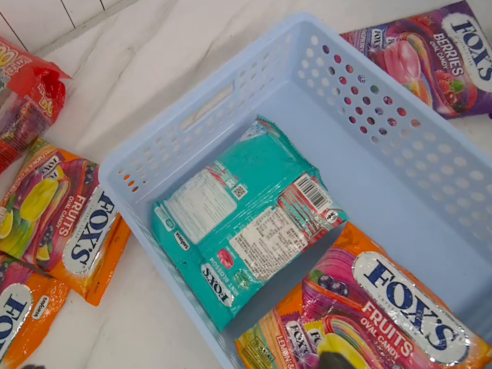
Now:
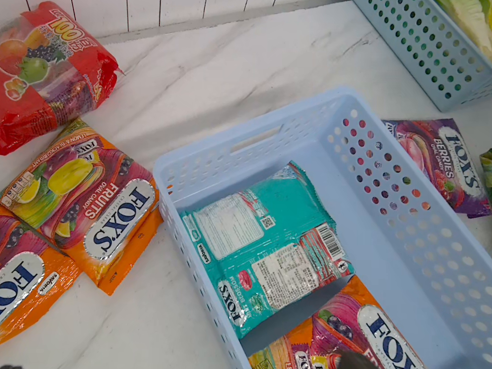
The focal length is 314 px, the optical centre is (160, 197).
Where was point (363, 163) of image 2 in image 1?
[340, 92]
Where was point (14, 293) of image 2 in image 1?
[10, 325]
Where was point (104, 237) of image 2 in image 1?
[81, 251]
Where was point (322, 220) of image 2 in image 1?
[300, 172]
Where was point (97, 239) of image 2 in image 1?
[74, 254]
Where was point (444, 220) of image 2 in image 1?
[439, 135]
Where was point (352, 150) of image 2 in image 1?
[325, 80]
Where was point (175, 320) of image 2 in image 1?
[169, 312]
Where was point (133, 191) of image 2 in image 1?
[101, 197]
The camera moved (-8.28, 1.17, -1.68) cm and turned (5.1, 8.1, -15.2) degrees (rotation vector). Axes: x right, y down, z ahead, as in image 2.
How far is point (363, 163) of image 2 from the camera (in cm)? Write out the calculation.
Same point in image 1: (340, 92)
Lens distortion: small, but non-square pixels can throw off triangulation
Estimated depth ≈ 36.3 cm
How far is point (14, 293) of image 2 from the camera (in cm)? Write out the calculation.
Same point in image 1: (10, 325)
Lens distortion: small, but non-square pixels can throw off triangulation
Estimated depth ≈ 28.9 cm
